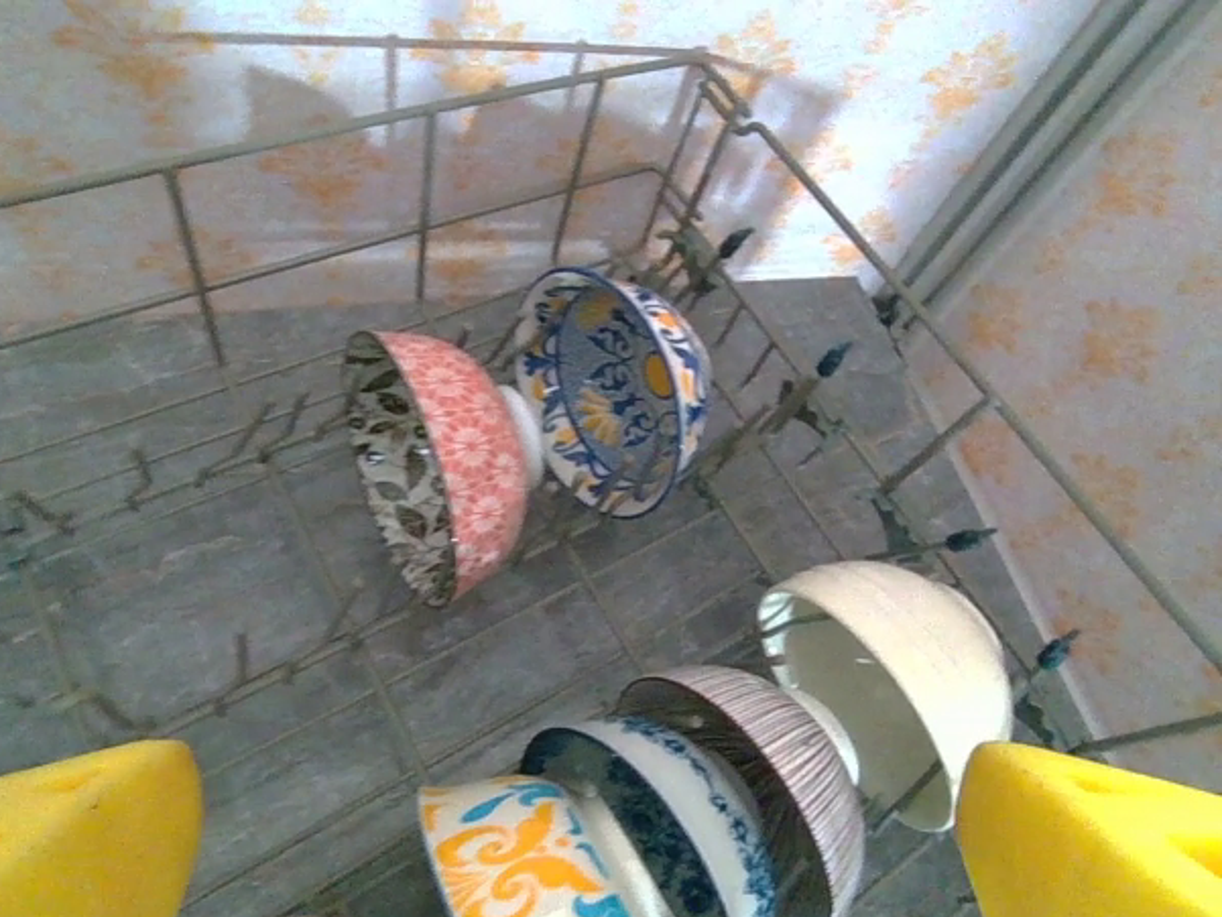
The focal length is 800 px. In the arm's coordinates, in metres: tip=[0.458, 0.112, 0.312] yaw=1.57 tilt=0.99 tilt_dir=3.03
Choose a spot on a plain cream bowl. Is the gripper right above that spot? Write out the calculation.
Plain cream bowl: at (897, 661)
Spot straight below the gripper: (484, 879)
Offset right in the picture ≈ 0.143 m
Offset up in the picture ≈ 0.072 m
Picture right, in the arm's axes = (cos(yaw), sin(yaw)) = (cos(1.57), sin(1.57)) = (0.001, 1.000)
Picture up, in the arm's axes = (-sin(yaw), cos(yaw)) = (-1.000, 0.001)
Move = offset right · picture right + offset up · picture up = 0.143 · (0.001, 1.000) + 0.072 · (-1.000, 0.001) = (-0.072, 0.143) m
New position = tip + move = (0.458, 0.112) + (-0.072, 0.143) = (0.386, 0.255) m
Distance to move = √((-0.072)² + 0.143²) = 0.160 m
Lined up (within 0.02 m)? 0.160 ≥ 0.02, so no
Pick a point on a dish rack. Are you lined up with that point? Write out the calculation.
Dish rack: at (430, 123)
Spot straight below the gripper: (484, 879)
Offset right in the picture ≈ -0.047 m
Offset up in the picture ≈ 0.331 m
Picture right, in the arm's axes = (cos(yaw), sin(yaw)) = (cos(1.57), sin(1.57)) = (0.001, 1.000)
Picture up, in the arm's axes = (-sin(yaw), cos(yaw)) = (-1.000, 0.001)
Move = offset right · picture right + offset up · picture up = -0.047 · (0.001, 1.000) + 0.331 · (-1.000, 0.001) = (-0.331, -0.047) m
New position = tip + move = (0.458, 0.112) + (-0.331, -0.047) = (0.127, 0.065) m
Distance to move = √((-0.331)² + (-0.047)²) = 0.334 m
Lined up (within 0.02 m)? 0.334 ≥ 0.02, so no
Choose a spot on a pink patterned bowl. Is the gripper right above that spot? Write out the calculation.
Pink patterned bowl: at (454, 458)
Spot straight below the gripper: (484, 879)
Offset right in the picture ≈ -0.020 m
Offset up in the picture ≈ 0.131 m
Picture right, in the arm's axes = (cos(yaw), sin(yaw)) = (cos(1.57), sin(1.57)) = (0.001, 1.000)
Picture up, in the arm's axes = (-sin(yaw), cos(yaw)) = (-1.000, 0.001)
Move = offset right · picture right + offset up · picture up = -0.020 · (0.001, 1.000) + 0.131 · (-1.000, 0.001) = (-0.131, -0.020) m
New position = tip + move = (0.458, 0.112) + (-0.131, -0.020) = (0.327, 0.092) m
Distance to move = √((-0.131)² + (-0.020)²) = 0.133 m
Lined up (within 0.02 m)? 0.133 ≥ 0.02, so no
